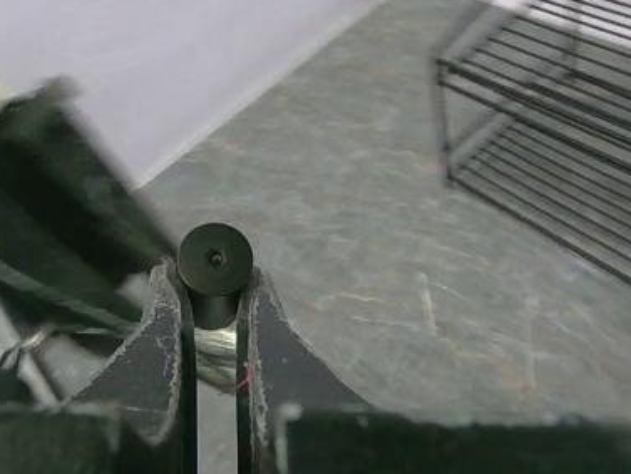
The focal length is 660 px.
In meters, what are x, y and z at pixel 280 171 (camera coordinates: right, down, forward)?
(-0.042, -0.077, 0.765)

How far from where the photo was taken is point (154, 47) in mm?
797

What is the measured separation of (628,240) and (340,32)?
47.6 centimetres

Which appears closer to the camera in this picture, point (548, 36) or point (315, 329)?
point (315, 329)

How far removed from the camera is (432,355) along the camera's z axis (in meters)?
0.586

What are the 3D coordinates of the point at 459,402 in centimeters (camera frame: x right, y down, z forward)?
(11.4, 13.3, 55.7)

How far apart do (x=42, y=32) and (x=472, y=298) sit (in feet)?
1.742

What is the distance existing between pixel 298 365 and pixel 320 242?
0.596 metres

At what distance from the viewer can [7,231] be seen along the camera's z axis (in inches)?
8.52

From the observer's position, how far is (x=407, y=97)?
794 millimetres

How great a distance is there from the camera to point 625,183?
650 millimetres

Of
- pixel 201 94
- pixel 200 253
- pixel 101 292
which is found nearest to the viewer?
pixel 200 253

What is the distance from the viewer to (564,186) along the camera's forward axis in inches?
26.13

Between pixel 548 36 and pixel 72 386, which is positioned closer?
pixel 72 386

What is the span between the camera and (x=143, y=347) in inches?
3.87

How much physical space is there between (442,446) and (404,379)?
0.557 m

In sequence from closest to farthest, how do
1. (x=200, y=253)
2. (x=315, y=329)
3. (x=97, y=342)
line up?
1. (x=200, y=253)
2. (x=97, y=342)
3. (x=315, y=329)

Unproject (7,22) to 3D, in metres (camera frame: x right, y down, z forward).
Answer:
(-0.331, -0.231, 0.657)

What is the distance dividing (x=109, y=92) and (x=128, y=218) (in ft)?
1.973

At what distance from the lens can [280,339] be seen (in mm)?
104

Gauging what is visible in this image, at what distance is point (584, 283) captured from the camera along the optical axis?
598 millimetres

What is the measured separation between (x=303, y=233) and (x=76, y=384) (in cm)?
27.9

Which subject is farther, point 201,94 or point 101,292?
point 201,94
